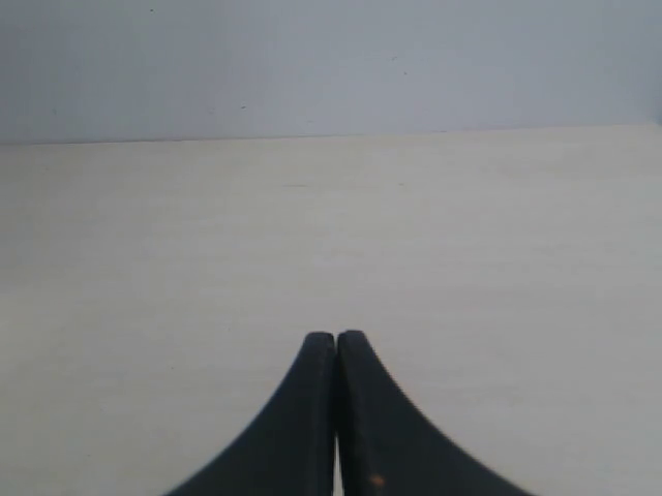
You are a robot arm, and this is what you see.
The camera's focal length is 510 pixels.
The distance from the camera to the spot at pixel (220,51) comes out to 61.5 cm.
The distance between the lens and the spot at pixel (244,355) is 36.0 cm.
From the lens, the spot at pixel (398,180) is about 56.5 cm away.
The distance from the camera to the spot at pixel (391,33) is 59.0 cm.
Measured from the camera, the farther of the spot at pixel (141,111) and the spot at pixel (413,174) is the spot at pixel (141,111).
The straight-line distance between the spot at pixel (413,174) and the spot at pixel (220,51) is 27.4 cm.
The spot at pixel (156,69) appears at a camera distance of 63.3 cm.
